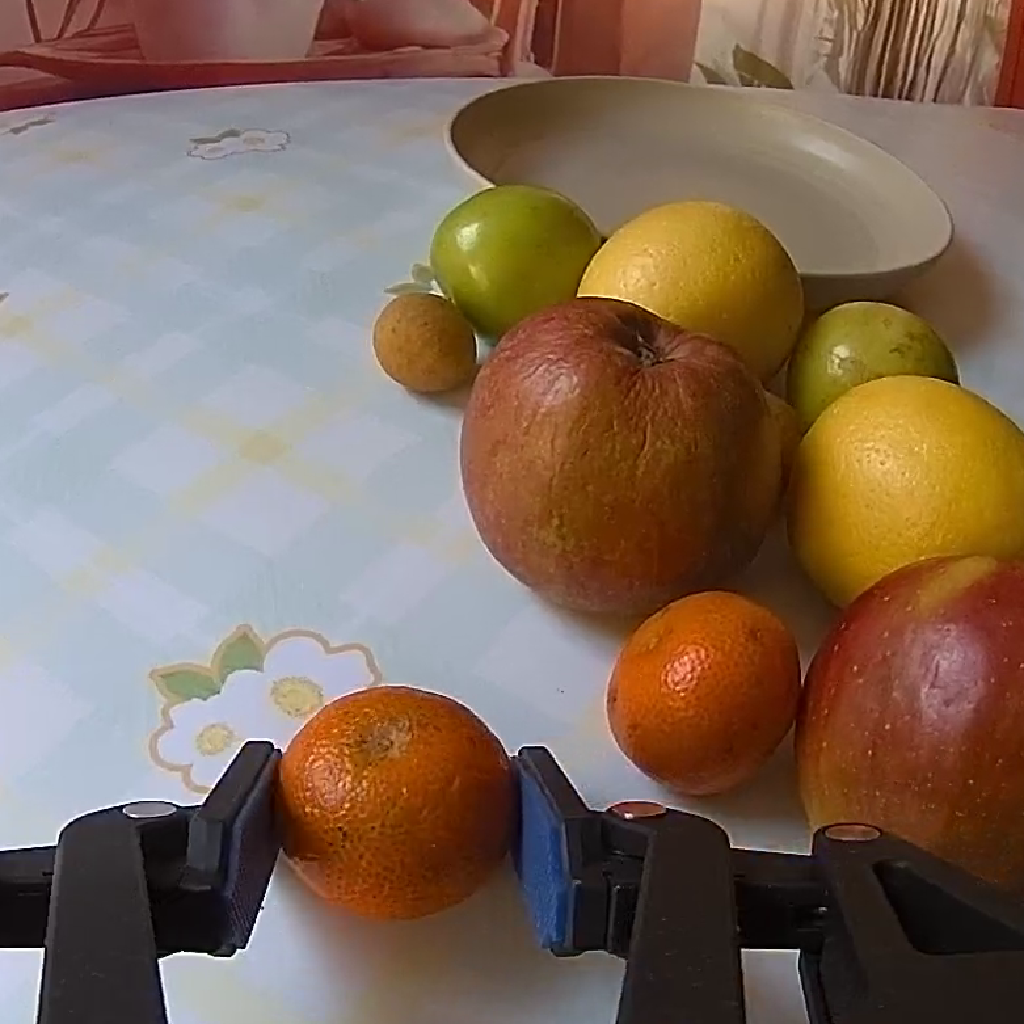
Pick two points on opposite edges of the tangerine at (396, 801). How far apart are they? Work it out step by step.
True size ≈ 3.4 cm
Endpoints: (396, 686), (396, 921)
Size in the image = 921 − 686 = 235 px
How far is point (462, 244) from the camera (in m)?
0.258
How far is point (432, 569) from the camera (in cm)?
21.3
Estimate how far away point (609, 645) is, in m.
0.197
